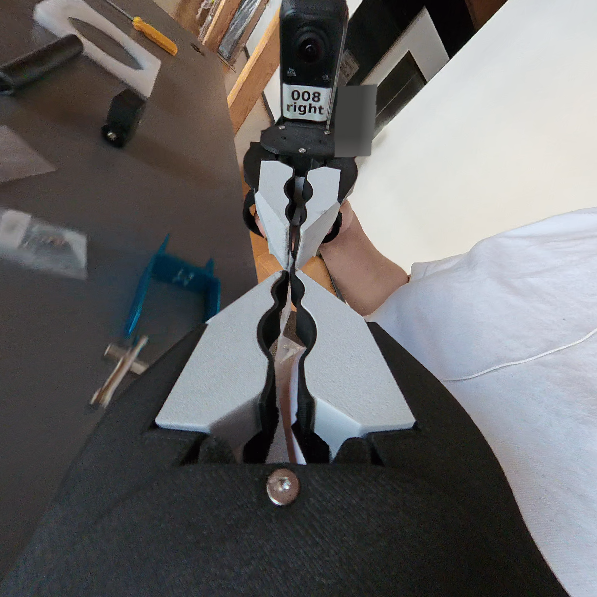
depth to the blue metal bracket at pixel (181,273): 0.219 m
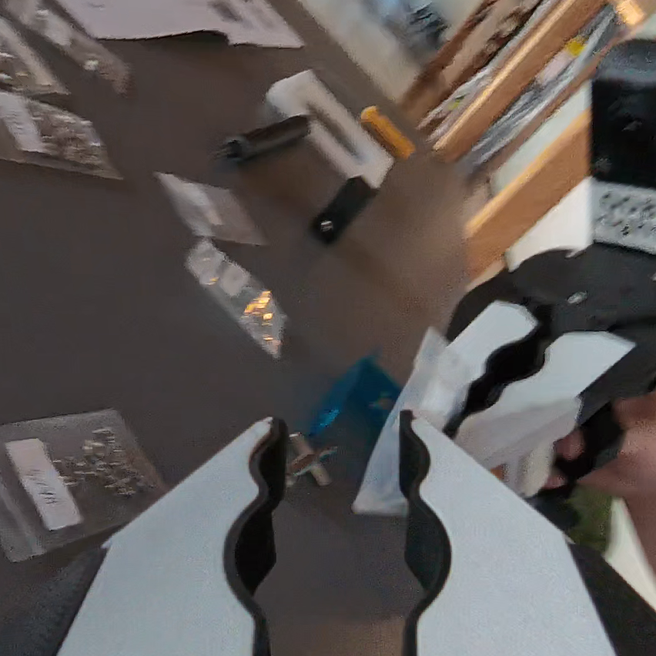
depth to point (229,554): 0.087 m
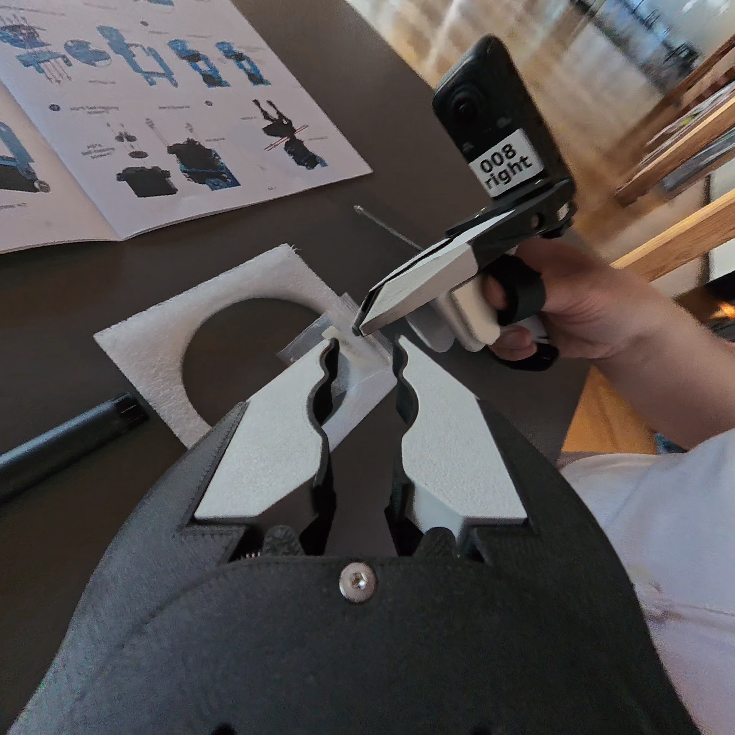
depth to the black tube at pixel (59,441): 0.123 m
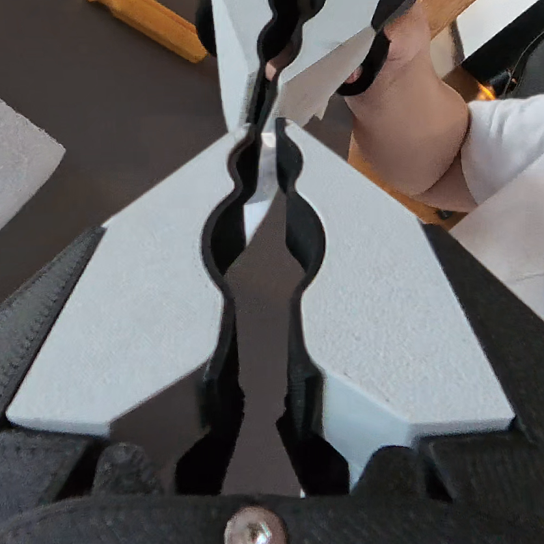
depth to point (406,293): 0.084 m
